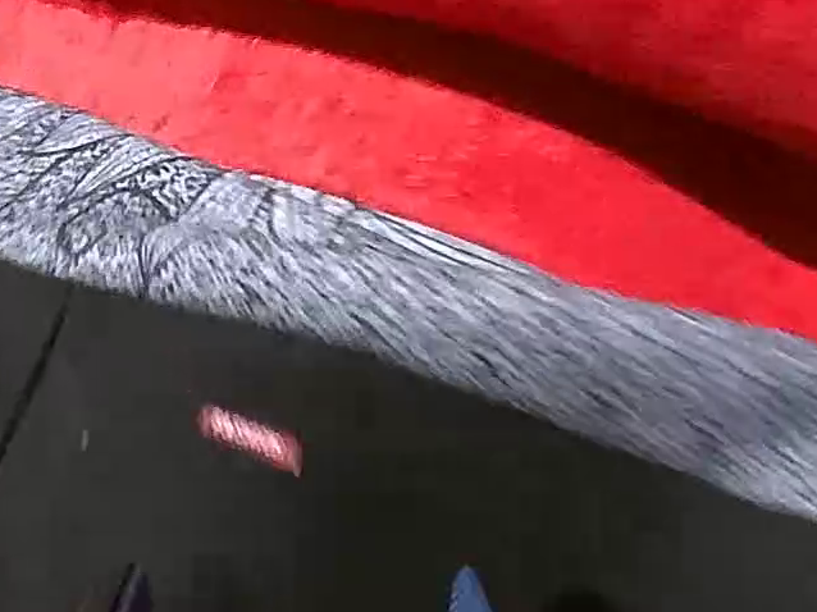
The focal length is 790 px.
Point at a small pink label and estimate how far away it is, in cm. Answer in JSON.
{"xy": [251, 441], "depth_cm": 16.3}
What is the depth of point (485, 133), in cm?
19.2
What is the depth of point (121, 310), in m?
0.172
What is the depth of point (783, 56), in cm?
11.6
